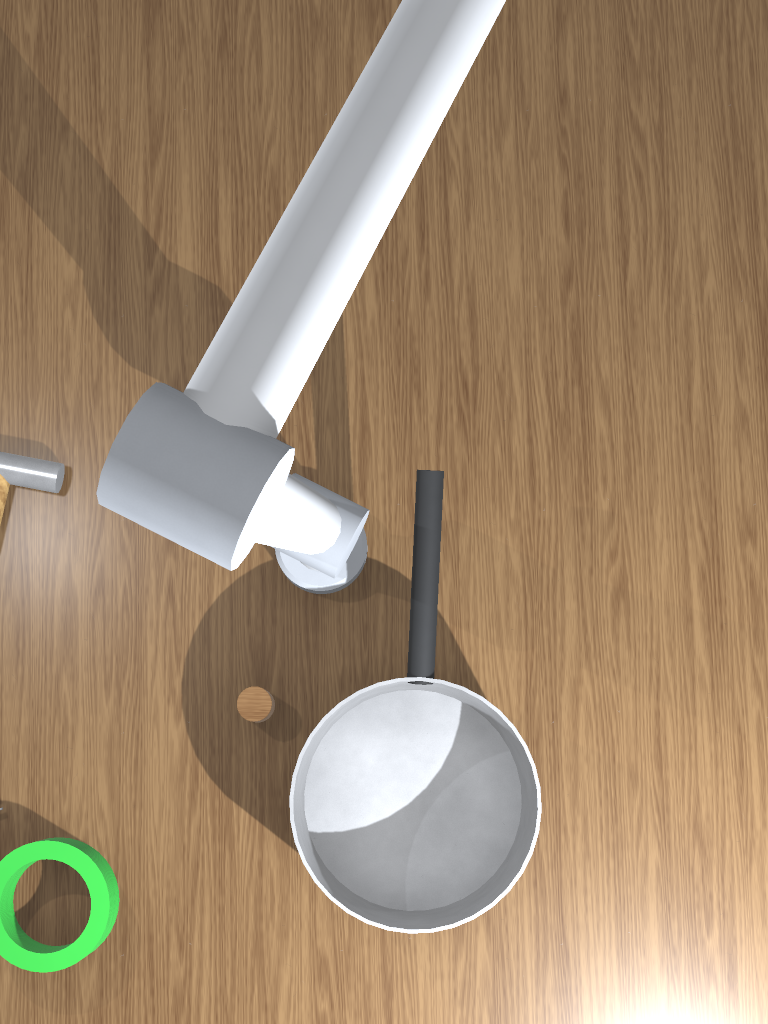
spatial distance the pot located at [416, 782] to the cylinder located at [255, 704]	16 centimeters
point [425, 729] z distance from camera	134 centimeters
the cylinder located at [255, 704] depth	131 centimeters
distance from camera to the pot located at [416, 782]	134 centimeters
